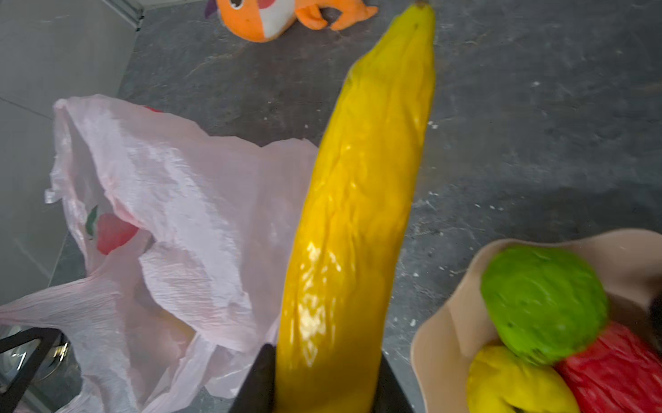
<question>What's the depth to the spot at pixel (637, 264)? Answer in cm. Format: JSON</question>
<answer>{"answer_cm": 21.9}</answer>
<question>What's the depth to the spot at pixel (470, 200)? Answer in cm. Format: JSON</question>
<answer>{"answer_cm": 32.1}</answer>
<question>What's the depth to the spot at pixel (326, 318)? Answer in cm. Format: JSON</question>
<answer>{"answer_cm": 7.0}</answer>
<question>What's the depth to the spot at pixel (371, 161)? Answer in cm. Format: JSON</question>
<answer>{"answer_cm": 7.0}</answer>
<question>What's the depth to the spot at pixel (474, 269)? Answer in cm. Format: JSON</question>
<answer>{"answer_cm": 25.2}</answer>
